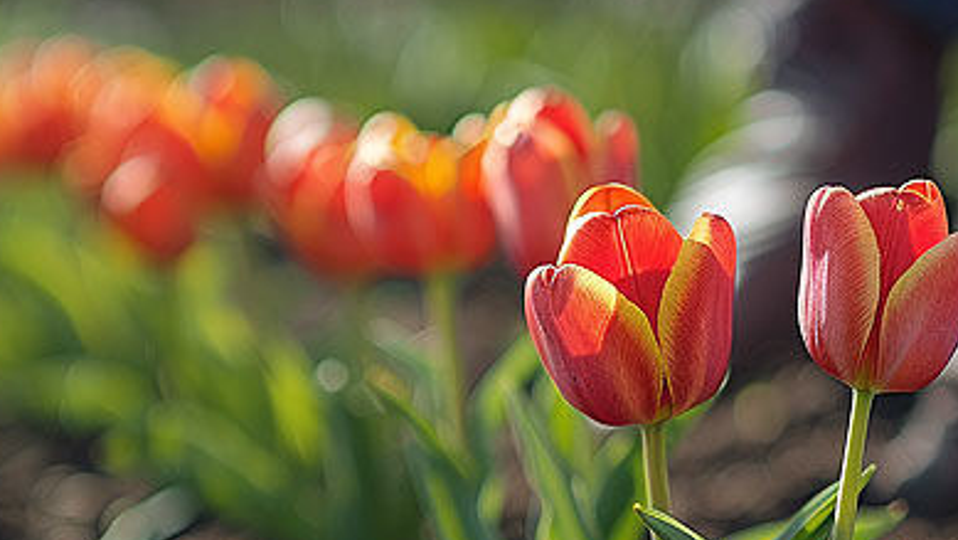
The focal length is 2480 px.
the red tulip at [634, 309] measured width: 5.1 centimetres
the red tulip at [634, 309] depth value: 61.6 centimetres
